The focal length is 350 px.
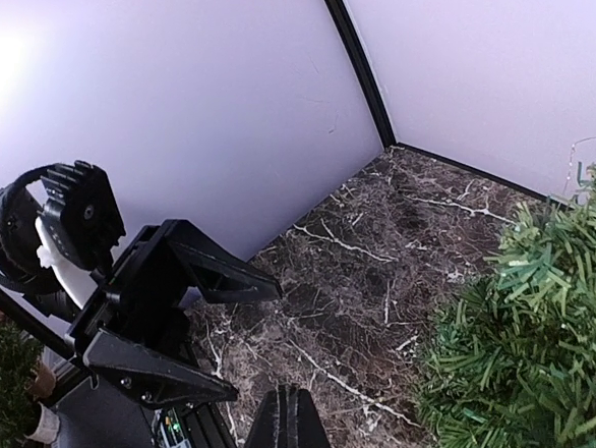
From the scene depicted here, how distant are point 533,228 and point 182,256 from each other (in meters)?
0.19

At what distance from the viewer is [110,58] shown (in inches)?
21.22

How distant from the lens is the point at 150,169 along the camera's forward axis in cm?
66.4

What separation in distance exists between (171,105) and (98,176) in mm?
559

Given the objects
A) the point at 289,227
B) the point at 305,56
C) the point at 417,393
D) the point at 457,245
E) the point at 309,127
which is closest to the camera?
the point at 417,393

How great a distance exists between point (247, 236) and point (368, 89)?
0.49 metres

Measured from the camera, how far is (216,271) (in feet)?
0.68

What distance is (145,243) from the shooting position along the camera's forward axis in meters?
0.21

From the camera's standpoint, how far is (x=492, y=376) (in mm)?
143

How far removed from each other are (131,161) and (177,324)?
0.52 metres

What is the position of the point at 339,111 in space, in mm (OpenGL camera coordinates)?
(105, 283, -845)

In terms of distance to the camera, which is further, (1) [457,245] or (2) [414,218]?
(2) [414,218]

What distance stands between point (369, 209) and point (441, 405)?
60.1 centimetres

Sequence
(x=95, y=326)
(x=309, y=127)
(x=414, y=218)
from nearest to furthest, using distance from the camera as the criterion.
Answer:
(x=95, y=326) < (x=414, y=218) < (x=309, y=127)

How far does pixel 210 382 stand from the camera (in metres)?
0.15

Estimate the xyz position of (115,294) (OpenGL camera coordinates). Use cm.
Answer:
(-10.5, -4.1, -17.8)

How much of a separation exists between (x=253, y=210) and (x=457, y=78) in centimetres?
54.2

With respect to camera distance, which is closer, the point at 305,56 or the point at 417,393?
the point at 417,393

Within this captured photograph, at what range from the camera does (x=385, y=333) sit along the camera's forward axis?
20.97 inches

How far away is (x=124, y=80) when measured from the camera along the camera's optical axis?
0.57 metres

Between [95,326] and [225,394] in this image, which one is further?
[95,326]

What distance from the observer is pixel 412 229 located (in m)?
0.66

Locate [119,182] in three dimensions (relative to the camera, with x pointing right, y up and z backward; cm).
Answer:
(-36.1, 8.4, -64.0)
